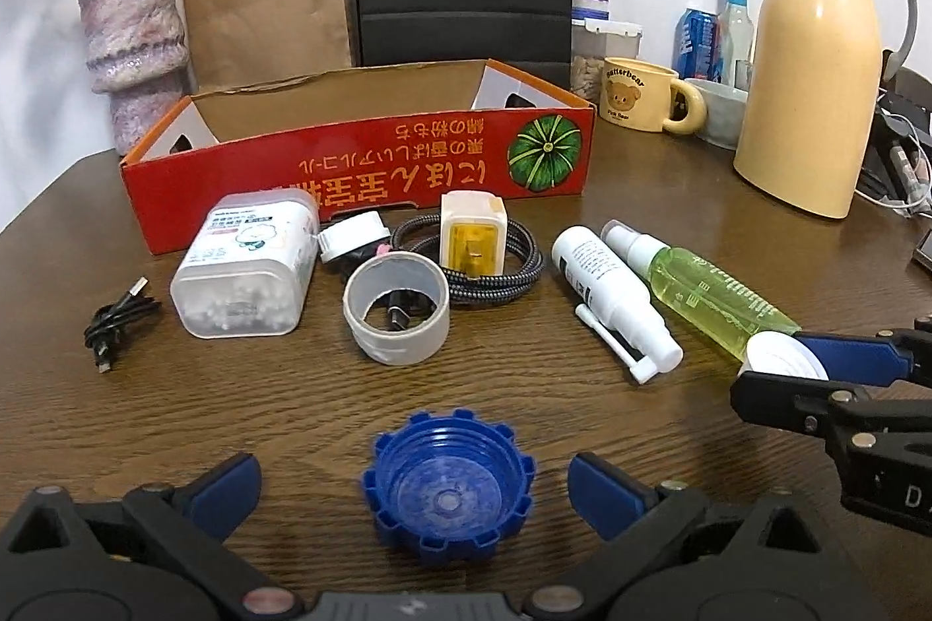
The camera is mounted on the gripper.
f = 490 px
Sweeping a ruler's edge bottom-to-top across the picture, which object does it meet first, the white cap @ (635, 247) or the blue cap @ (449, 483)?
the blue cap

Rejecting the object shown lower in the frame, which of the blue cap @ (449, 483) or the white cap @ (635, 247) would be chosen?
the white cap

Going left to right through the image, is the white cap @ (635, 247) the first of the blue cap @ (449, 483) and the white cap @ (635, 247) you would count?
no

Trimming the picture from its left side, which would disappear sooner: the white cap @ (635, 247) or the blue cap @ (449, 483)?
the blue cap

